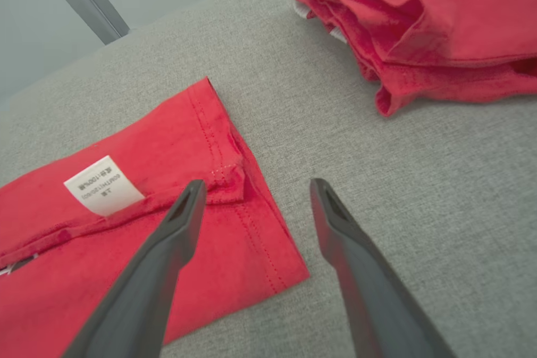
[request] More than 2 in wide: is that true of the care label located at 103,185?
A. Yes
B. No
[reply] B
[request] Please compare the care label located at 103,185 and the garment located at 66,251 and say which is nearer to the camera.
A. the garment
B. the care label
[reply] B
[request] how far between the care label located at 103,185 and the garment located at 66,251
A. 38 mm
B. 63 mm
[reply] B
